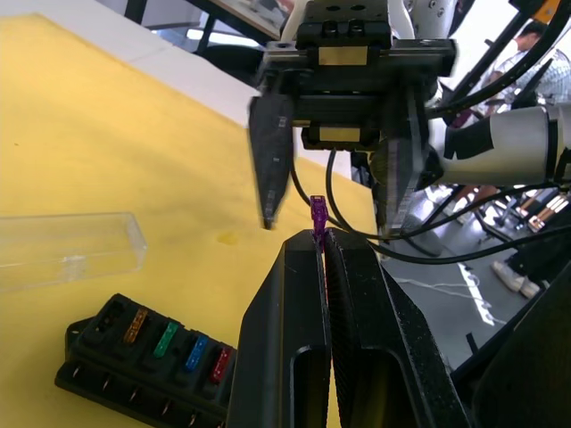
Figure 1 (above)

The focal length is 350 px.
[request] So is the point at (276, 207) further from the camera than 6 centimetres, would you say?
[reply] Yes.
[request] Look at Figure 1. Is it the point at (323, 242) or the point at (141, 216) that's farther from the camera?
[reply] The point at (141, 216), it's more distant.
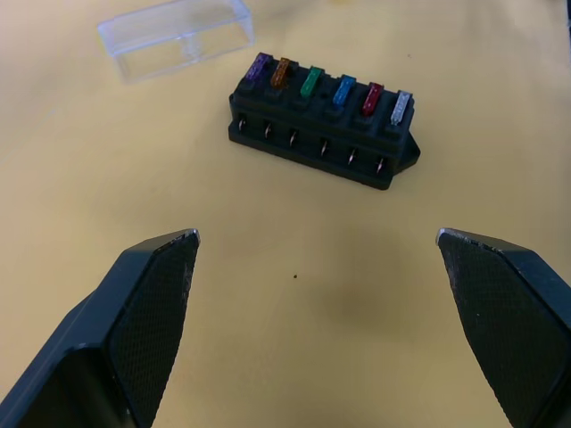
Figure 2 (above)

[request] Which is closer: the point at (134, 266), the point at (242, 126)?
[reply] The point at (134, 266) is the nearer one.
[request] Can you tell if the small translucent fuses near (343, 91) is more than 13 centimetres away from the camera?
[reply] Yes.
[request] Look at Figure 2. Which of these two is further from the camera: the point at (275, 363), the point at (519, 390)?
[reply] I'd go with the point at (275, 363).
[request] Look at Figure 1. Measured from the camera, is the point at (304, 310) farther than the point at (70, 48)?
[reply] No.
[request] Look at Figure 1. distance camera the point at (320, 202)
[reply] Depth: 10.5 centimetres.
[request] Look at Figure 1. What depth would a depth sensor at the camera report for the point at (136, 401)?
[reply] It's roughly 17.1 centimetres from the lens.
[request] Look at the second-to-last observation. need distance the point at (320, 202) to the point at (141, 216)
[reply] Straight line: 21.2 centimetres.
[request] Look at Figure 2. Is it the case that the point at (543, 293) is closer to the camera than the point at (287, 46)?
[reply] Yes.
